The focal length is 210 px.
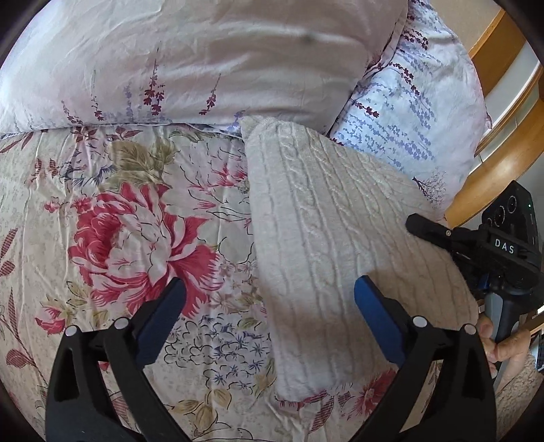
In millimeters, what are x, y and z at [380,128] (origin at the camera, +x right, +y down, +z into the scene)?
(144, -124, 227)

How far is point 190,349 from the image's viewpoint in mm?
105

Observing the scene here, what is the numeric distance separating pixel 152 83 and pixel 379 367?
0.266 meters

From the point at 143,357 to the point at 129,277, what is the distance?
0.077m

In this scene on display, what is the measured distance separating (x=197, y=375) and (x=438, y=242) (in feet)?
0.660

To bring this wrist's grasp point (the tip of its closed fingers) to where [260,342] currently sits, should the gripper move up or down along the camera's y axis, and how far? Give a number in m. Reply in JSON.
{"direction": "down", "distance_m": 0.047}

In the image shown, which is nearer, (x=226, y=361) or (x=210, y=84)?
(x=226, y=361)

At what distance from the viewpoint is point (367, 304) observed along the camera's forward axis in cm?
9.3

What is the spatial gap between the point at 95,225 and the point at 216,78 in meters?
0.155

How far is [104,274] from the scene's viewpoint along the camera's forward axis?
10.6cm

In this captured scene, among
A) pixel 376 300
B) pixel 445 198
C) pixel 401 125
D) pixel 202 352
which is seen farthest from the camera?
pixel 445 198

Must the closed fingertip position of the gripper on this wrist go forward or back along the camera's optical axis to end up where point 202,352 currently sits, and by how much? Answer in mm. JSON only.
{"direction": "back", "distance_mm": 24}

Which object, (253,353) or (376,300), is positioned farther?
(253,353)

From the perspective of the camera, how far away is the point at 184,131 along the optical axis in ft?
0.654

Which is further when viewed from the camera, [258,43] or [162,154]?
[162,154]

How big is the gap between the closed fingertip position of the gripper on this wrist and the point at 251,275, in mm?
23

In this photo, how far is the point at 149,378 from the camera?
83 millimetres

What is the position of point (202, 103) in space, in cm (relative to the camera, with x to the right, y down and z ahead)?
(-6.4, -11.0, 16.5)

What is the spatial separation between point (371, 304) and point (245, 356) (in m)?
0.086

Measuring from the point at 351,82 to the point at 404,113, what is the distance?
3.42 inches

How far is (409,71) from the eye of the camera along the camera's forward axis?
17.9cm

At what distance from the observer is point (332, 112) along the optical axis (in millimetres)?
226

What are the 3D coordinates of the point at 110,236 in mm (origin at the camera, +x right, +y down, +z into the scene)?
(-118, 10, 120)

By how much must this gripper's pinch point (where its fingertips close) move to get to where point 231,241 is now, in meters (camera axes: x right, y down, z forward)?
(-0.030, -0.020, 0.027)

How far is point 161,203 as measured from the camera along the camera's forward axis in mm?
152

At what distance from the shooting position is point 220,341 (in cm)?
11.5

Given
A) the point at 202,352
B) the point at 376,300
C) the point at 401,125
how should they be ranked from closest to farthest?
the point at 376,300, the point at 202,352, the point at 401,125
